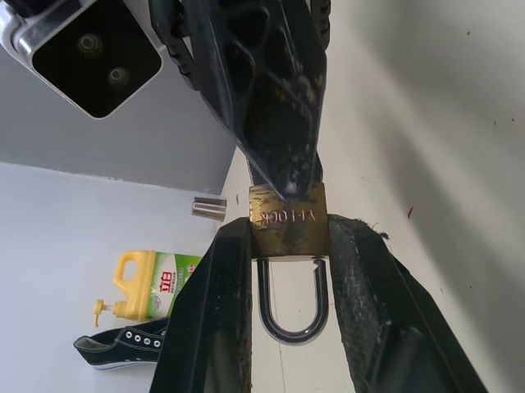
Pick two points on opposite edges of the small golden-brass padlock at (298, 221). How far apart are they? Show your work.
Actual size ≈ 2.2 cm
Endpoints: (251, 224), (327, 220)
Size in the image = sqrt((327 - 251)^2 + (224 - 220)^2) = 76 px
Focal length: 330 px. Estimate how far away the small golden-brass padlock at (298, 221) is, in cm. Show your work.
Depth = focal length * actual size / size in the image = 330 * 2.2 / 76 = 9.6 cm
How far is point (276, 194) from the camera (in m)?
0.10
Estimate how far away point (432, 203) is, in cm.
15.4
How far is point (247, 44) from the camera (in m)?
0.07
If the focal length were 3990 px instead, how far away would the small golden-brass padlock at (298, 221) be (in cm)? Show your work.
Depth = focal length * actual size / size in the image = 3990 * 2.2 / 76 = 115.5 cm
